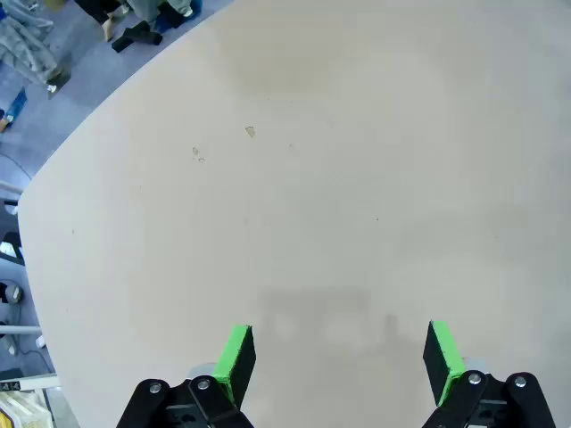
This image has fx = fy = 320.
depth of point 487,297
Point 487,297 sits about 20.5 cm away.
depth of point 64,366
Point 64,366 sits about 30.3 cm away.
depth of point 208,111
Point 208,111 sits about 30.5 cm away.
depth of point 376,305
Point 376,305 sits about 22.8 cm away.
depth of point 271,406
Point 271,406 sits about 23.4 cm away.
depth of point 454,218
Point 454,218 sits about 22.4 cm away.
